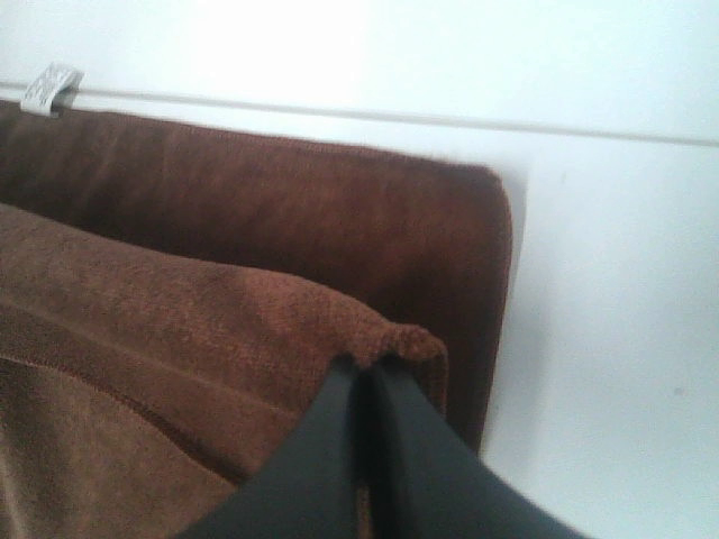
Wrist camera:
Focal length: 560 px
Question: How do the tag located at [51, 88] and the spot at pixel [643, 356] compare, which is closer to the camera?
[A] the spot at pixel [643, 356]
[B] the tag located at [51, 88]
Answer: [A]

Question: Please give distance of the spot at pixel [112, 125] from the spot at pixel [644, 284].
[A] 25.9cm
[B] 13.0cm
[C] 3.3cm
[D] 6.6cm
Answer: [A]

Question: Depth reading at the spot at pixel [704, 373]?
[A] 7.2cm
[B] 28.3cm
[C] 17.9cm
[D] 11.3cm
Answer: [C]

Question: Quick sanity check: the spot at pixel [499, 16] more than 42cm out from the camera?
[A] No
[B] Yes
Answer: [A]

Question: Which one is farther, camera-wise: the spot at pixel [458, 258] or the spot at pixel [644, 284]?
[A] the spot at pixel [644, 284]
[B] the spot at pixel [458, 258]
Answer: [B]

Question: Which is more close to camera, the spot at pixel [112, 125] or the spot at pixel [475, 250]?
[A] the spot at pixel [475, 250]
[B] the spot at pixel [112, 125]
Answer: [A]

Question: Kindly provide the distance between the spot at pixel [499, 16] and the tag located at [51, 88].
[A] 23.7cm
[B] 50.8cm
Answer: [A]

